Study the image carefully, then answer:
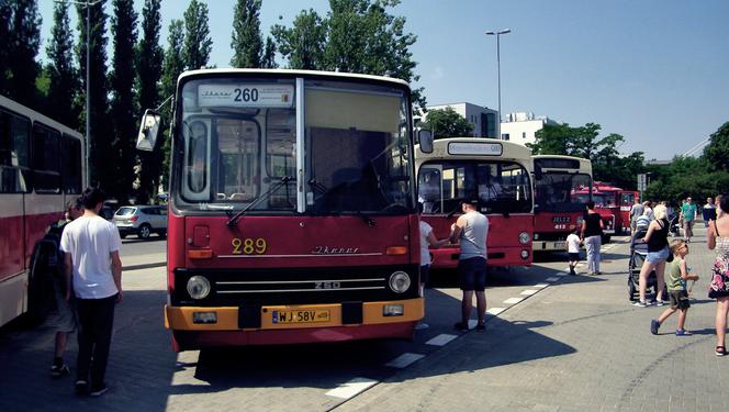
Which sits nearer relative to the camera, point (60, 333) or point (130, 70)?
point (60, 333)

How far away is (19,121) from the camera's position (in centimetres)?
830

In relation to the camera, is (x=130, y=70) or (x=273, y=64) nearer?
(x=130, y=70)

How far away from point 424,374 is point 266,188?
8.39ft

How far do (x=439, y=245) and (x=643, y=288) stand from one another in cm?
415

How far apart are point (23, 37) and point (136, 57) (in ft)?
25.6

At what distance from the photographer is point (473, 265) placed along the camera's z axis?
8789mm

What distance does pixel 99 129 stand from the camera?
41.6m

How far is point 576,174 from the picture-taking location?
19.8m

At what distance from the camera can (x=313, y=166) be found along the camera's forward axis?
642cm

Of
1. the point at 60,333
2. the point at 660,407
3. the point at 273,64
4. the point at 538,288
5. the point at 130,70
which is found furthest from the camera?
the point at 273,64

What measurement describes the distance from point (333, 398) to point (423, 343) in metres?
2.53

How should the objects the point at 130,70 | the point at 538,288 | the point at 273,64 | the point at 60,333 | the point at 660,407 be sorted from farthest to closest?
the point at 273,64
the point at 130,70
the point at 538,288
the point at 60,333
the point at 660,407

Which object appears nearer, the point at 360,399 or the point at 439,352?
the point at 360,399

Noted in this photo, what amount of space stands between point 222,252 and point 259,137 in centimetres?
118

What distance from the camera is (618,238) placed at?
30781 mm

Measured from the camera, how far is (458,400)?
591 centimetres

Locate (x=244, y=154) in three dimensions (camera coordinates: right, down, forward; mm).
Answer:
(-1172, -503, 6340)

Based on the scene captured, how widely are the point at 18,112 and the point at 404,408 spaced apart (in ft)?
20.3

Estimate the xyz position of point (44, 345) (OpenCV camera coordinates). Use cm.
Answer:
(-412, 180, 838)

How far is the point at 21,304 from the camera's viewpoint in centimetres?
827

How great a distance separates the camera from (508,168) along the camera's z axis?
45.6ft

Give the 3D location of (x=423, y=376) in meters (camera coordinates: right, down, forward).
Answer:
(0.61, 1.77, 6.76)
